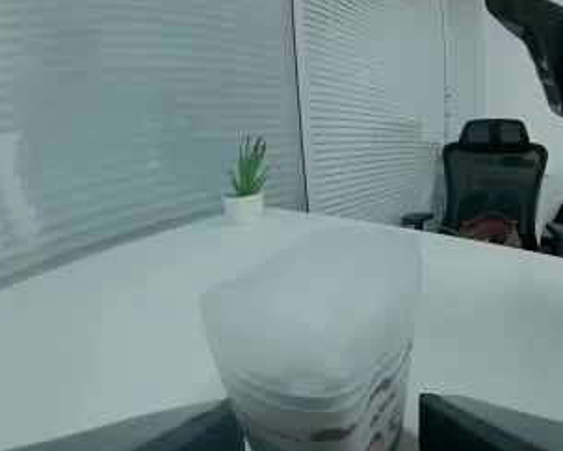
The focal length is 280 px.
Between the spot at pixel (279, 88) and the office chair at (493, 167), the more distant from the lens is the office chair at (493, 167).
The office chair at (493, 167) and the spot at pixel (251, 41) are 1175 millimetres apart.
Seen from the camera, the spot at pixel (251, 41) lies at a depth of 559 millimetres.
Between the spot at pixel (448, 360) and the spot at pixel (101, 342), the nearer to the camera turns out to be the spot at pixel (448, 360).
Taking depth into account, the spot at pixel (422, 195) and the spot at pixel (359, 153) are 565 millimetres apart.
